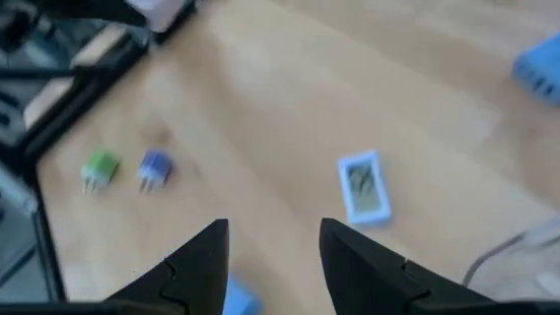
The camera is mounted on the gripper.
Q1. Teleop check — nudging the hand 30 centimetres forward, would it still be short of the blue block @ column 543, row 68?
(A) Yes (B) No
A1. B

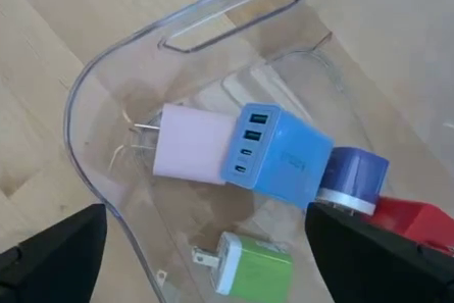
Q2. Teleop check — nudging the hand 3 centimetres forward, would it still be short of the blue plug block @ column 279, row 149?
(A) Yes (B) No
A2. A

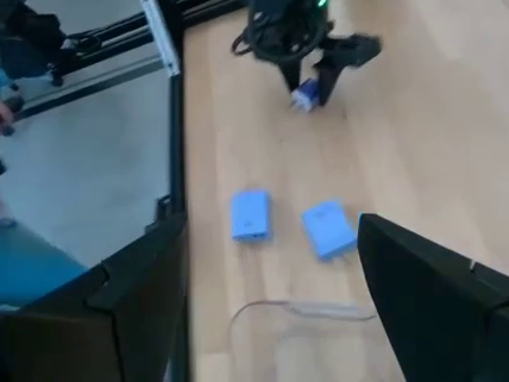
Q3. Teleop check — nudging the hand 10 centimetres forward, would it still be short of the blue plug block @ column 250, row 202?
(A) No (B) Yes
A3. B

